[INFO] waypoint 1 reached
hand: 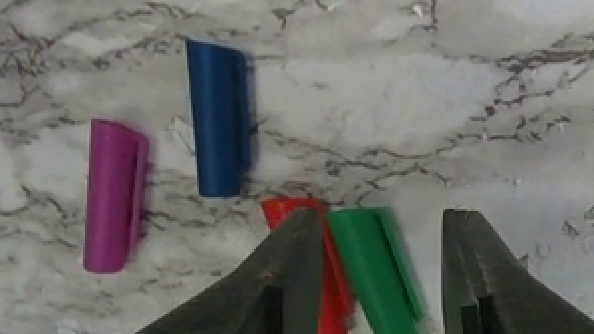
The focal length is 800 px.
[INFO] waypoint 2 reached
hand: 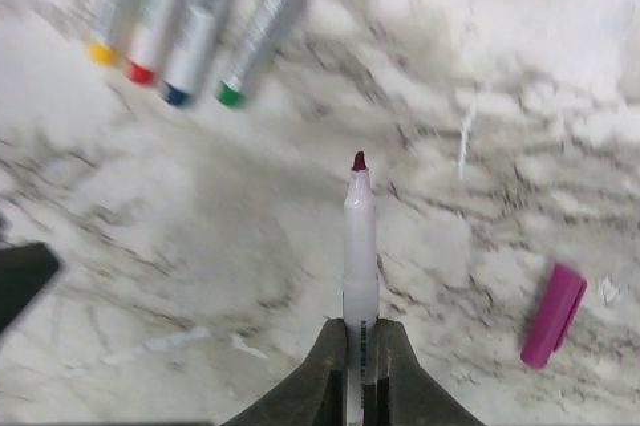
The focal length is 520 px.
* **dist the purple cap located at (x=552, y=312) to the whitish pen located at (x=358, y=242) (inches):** 3.9
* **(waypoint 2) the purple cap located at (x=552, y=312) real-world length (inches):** 1.6
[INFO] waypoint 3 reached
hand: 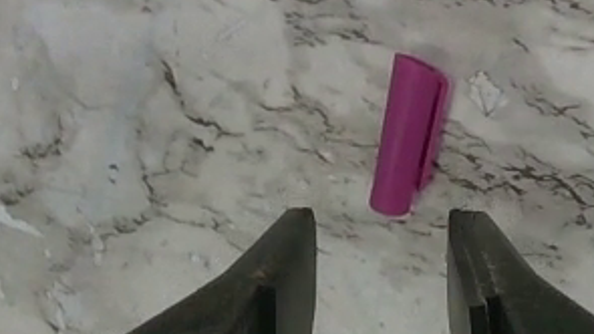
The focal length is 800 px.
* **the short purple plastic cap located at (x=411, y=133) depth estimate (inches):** 8.0
